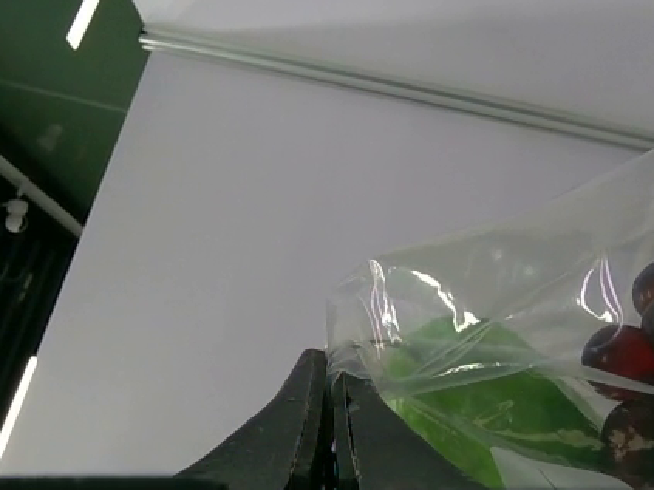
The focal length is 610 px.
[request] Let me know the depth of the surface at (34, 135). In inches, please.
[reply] 101.6 in.
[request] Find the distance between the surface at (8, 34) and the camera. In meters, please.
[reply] 2.145 m.
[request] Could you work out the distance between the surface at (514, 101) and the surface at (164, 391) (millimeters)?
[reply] 728 mm.
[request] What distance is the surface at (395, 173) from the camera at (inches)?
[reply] 39.8 in.
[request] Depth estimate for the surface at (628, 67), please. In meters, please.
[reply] 0.861 m.
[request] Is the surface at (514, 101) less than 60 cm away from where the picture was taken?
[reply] No.
